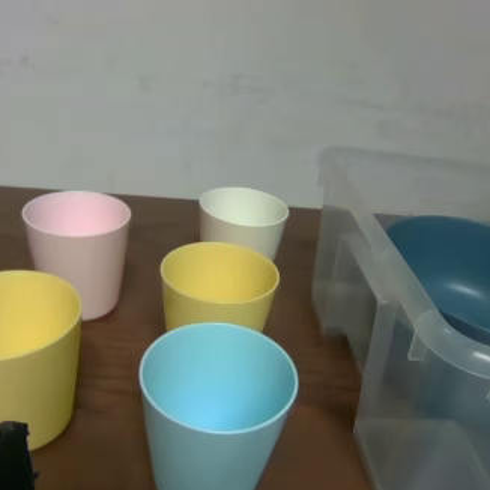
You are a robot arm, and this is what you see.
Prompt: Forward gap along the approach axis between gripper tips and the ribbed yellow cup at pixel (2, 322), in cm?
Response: 17.8

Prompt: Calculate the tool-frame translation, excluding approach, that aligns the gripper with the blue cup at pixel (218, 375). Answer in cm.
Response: left by 2.0, then down by 10.2

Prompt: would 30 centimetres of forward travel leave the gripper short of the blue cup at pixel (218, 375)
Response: no

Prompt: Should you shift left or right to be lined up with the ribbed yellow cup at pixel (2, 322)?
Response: left

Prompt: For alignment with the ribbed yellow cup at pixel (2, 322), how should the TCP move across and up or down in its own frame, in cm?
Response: left by 15.2, then down by 8.4

